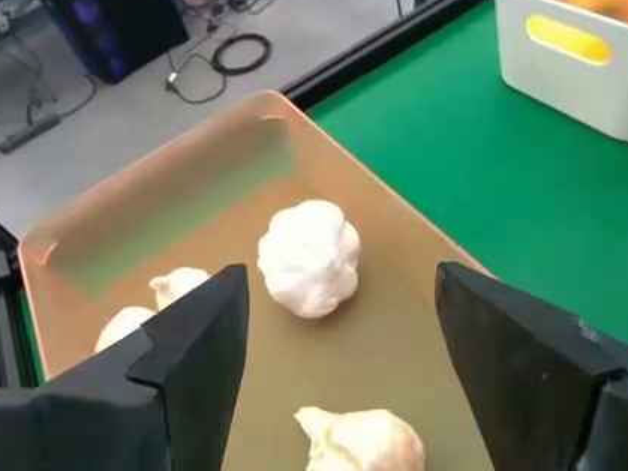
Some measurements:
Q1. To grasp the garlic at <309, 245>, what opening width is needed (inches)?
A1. 2 inches or so.

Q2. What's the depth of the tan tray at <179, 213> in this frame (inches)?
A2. It's roughly 13 inches from the lens.

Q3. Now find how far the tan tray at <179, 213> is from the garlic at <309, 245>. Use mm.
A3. I get 123 millimeters.

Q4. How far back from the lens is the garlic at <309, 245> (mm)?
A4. 252 millimeters or so.

